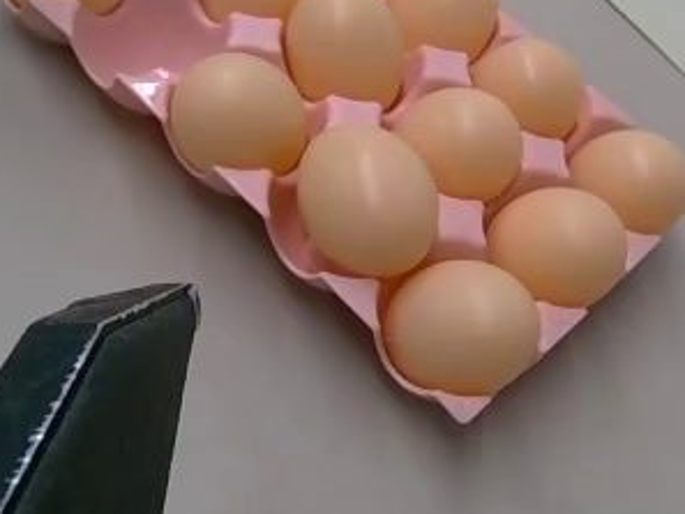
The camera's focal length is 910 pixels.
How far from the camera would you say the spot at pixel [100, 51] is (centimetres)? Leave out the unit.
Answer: 30.3
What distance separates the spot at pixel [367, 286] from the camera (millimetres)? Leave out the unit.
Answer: 252
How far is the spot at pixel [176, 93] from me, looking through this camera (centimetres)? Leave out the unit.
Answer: 27.1
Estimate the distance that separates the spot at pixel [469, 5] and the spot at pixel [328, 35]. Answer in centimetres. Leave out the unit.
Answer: 5.9
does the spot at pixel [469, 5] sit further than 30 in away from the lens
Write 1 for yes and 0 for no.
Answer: 0
